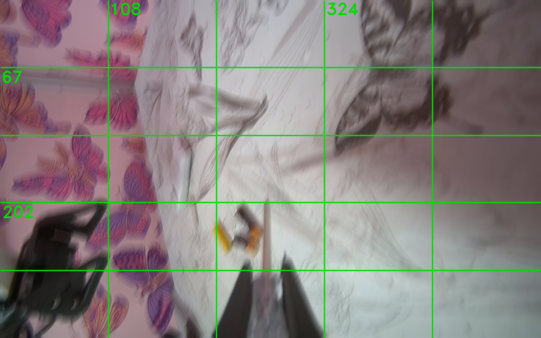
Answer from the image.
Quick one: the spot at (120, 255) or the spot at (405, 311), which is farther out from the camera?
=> spot at (120, 255)
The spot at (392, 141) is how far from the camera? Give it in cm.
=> 10.5
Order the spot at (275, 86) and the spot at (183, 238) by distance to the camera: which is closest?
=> spot at (275, 86)
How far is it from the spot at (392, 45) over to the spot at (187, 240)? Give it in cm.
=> 48.7
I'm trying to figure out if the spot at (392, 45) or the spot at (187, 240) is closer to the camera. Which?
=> spot at (392, 45)
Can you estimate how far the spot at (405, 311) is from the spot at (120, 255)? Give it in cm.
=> 81.9
